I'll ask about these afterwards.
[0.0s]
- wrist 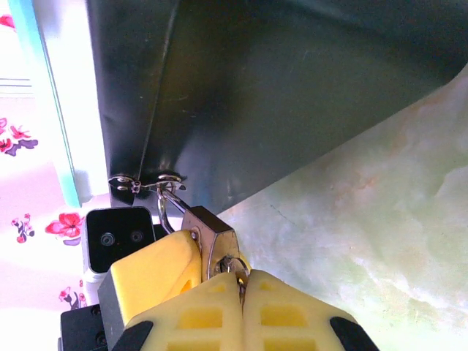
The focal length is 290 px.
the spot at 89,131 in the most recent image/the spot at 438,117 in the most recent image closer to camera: the spot at 438,117 in the most recent image
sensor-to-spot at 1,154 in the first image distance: 27.6 inches
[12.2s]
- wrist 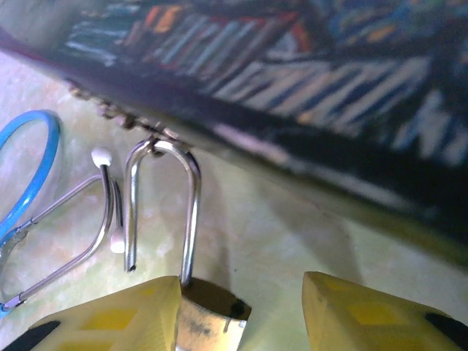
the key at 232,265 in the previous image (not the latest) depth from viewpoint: 3.9 inches
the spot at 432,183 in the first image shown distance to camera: 4.5 inches
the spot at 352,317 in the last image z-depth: 2.5 inches
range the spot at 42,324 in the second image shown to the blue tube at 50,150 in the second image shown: 8.1 inches
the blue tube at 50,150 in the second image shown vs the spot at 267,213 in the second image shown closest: the spot at 267,213 in the second image shown
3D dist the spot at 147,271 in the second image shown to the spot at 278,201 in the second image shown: 3.2 inches
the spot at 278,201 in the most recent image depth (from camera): 4.7 inches
